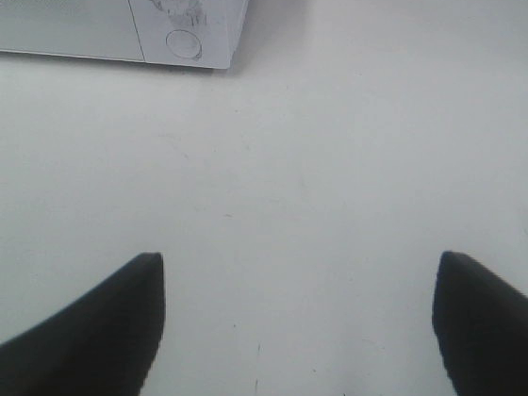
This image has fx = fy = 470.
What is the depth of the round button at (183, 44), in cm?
49.8
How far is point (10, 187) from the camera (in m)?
0.425
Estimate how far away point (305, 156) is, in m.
0.462
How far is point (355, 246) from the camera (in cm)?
40.2
